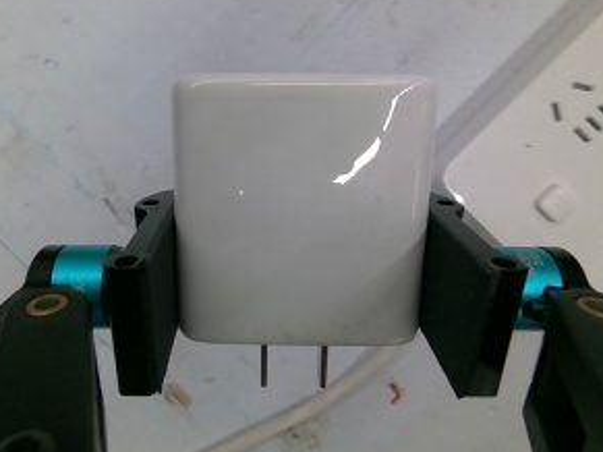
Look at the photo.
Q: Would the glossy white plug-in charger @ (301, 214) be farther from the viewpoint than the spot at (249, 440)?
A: no
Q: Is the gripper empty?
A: No, it's holding something.
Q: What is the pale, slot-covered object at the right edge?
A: A power strip.
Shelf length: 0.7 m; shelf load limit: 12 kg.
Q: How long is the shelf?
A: The shelf is 0.7 m long.
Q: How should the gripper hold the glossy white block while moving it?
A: Grip it firmly by its flat sides and keep the thin metal prongs from bumping into anything.
